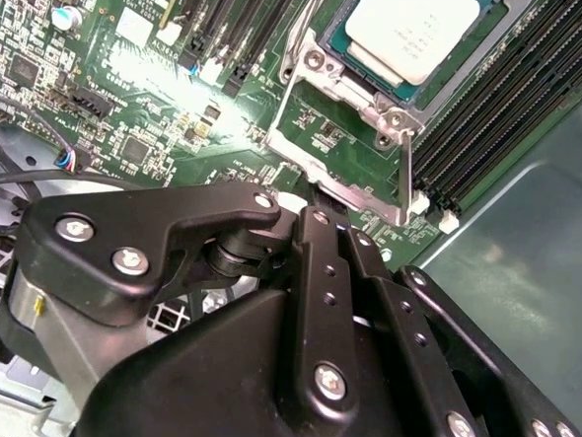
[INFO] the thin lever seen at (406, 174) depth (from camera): 19 cm
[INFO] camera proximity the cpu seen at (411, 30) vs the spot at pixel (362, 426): The spot at pixel (362, 426)
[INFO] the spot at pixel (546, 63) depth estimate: 17 cm
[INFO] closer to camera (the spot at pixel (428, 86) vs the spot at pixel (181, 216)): The spot at pixel (181, 216)
